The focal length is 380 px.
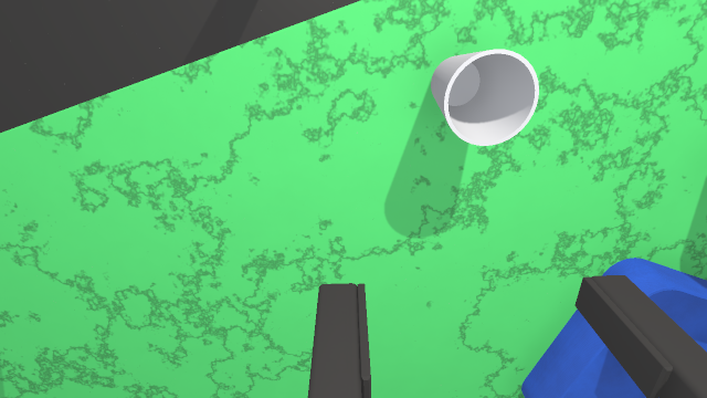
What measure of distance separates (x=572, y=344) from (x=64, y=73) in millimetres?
1526

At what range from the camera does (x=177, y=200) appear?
1.329 ft

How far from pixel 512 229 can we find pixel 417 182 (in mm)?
125

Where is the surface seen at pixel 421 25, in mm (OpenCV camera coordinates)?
(61, -154, 343)

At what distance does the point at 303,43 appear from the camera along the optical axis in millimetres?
346

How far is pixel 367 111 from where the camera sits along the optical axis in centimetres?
37.3

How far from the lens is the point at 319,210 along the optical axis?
16.33 inches

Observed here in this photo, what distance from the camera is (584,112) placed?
0.379 meters

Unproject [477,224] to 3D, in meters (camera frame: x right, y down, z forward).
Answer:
(0.139, 0.029, 0.428)

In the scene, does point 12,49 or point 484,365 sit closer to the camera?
point 484,365

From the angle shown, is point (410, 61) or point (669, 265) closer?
point (410, 61)

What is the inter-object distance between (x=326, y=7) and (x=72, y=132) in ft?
3.192

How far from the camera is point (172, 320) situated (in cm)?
47.0

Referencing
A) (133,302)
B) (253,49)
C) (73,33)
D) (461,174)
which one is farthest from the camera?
(73,33)

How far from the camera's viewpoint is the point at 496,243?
0.439 m

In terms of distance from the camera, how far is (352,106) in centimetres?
37.0

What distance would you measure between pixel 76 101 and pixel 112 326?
111.1cm
